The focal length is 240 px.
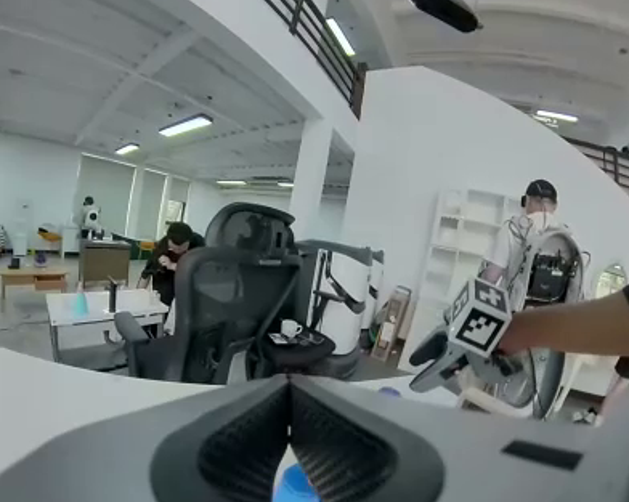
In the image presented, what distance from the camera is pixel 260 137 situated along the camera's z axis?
3407mm

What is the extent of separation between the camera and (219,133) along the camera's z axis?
3663mm

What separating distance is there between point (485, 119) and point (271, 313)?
3.094 metres

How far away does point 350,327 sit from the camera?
1.813 meters

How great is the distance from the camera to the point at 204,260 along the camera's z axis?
0.597m

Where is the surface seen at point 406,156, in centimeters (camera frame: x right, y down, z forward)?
(111.9, -112.8, 276.5)

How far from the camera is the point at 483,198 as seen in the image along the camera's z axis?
2.254 metres

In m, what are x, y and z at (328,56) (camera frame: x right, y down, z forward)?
(0.227, -2.352, 2.508)

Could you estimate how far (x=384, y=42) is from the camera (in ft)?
11.941

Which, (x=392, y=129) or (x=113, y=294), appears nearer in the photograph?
(x=113, y=294)

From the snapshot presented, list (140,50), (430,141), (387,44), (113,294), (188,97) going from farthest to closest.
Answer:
1. (387,44)
2. (430,141)
3. (188,97)
4. (140,50)
5. (113,294)

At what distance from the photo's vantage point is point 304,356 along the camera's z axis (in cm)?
129.5

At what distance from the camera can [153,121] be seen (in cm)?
311.2

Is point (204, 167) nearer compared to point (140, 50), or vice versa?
point (140, 50)

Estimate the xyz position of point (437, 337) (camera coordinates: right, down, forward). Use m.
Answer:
(0.223, 0.153, 0.405)

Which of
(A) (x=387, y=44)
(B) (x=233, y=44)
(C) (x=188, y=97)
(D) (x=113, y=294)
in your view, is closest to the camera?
(D) (x=113, y=294)

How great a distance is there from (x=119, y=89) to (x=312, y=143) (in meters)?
2.550

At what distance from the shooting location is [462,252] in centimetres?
230.6

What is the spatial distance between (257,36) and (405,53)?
4.843 metres

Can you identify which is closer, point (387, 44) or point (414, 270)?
point (414, 270)

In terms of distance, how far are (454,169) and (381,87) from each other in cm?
154.0

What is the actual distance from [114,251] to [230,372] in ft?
13.017

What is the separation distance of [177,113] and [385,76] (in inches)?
118.27
